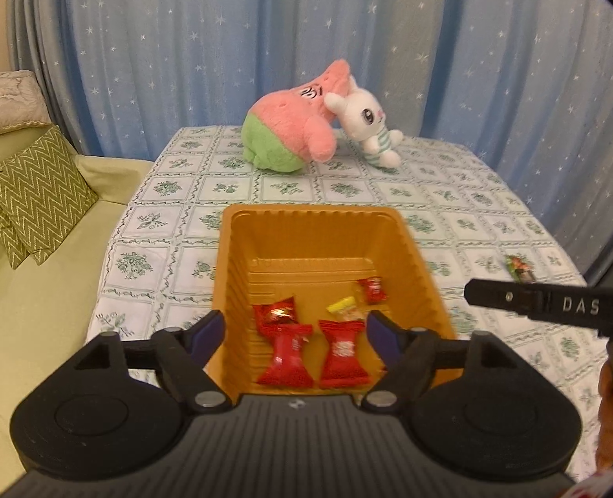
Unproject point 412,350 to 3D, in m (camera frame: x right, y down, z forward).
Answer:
(0.034, 0.032, 0.085)

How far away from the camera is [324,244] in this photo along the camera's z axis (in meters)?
0.364

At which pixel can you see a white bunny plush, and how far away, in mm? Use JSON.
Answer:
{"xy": [366, 121], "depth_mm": 480}

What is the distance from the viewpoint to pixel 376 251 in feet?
1.218

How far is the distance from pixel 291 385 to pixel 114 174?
100.1 cm

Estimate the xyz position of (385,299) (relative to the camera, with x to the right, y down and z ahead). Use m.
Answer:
(0.093, 0.059, 0.333)

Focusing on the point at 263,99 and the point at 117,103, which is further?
the point at 117,103

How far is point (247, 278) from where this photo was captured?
13.24 inches

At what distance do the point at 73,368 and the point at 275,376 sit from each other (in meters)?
0.200

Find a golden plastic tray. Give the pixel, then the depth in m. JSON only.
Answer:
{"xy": [312, 215], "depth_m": 0.344}

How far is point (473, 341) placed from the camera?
0.082 meters

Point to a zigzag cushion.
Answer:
(37,199)

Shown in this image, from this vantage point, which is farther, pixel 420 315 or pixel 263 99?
pixel 263 99

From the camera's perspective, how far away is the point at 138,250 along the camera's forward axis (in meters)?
0.347

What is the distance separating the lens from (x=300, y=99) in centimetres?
45.7

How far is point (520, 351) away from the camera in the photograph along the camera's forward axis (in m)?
0.289

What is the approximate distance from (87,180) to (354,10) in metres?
1.093

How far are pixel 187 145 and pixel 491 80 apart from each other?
83.6 centimetres

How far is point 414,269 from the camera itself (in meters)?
0.300

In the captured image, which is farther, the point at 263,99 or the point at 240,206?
the point at 263,99
